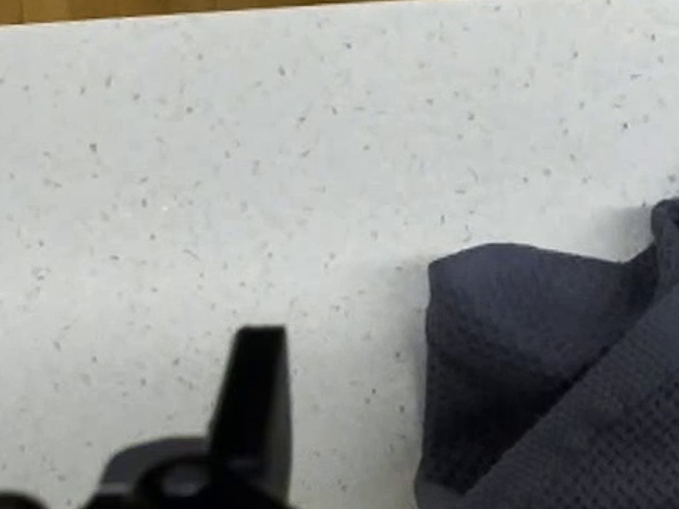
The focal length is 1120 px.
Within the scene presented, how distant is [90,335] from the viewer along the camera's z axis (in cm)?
44.0

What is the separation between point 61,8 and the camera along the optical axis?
1.410m

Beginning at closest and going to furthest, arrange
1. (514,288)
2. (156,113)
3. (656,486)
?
(656,486), (514,288), (156,113)

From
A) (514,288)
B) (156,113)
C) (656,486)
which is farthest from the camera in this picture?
(156,113)

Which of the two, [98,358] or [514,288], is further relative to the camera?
[98,358]

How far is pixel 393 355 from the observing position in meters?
0.421

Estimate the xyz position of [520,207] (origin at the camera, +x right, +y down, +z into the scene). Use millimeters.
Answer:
(66, -17, 406)

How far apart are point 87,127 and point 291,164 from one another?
0.260ft

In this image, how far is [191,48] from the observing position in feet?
1.364

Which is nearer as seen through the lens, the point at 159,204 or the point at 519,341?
the point at 519,341

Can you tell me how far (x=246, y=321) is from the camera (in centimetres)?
42.9

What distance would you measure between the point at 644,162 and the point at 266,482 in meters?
0.298

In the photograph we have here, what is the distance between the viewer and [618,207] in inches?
15.74

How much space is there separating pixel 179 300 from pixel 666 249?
0.595 feet

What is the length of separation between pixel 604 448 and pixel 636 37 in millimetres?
144

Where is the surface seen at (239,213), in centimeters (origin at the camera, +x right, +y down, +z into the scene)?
(-3.7, -1.6, 42.3)

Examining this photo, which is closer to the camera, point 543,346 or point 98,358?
point 543,346

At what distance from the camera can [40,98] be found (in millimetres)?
428

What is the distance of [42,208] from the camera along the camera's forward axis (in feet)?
1.428

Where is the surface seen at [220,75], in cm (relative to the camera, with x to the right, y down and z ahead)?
(-4.4, -6.6, 41.6)

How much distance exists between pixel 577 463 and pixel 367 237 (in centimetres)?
11.6

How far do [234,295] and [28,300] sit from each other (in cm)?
8.3

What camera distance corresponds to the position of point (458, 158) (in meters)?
0.407
